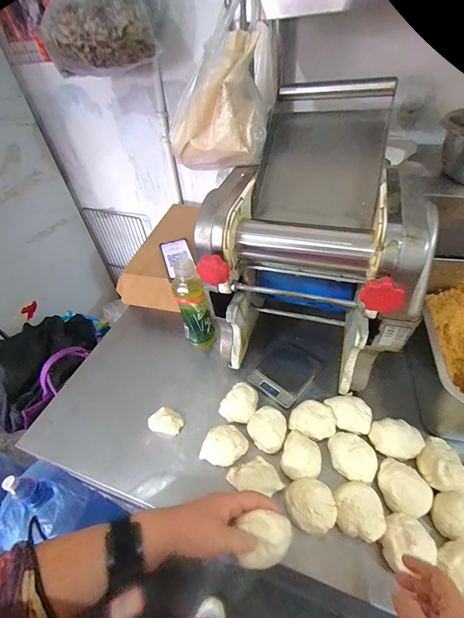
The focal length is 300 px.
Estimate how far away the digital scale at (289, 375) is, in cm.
62.3
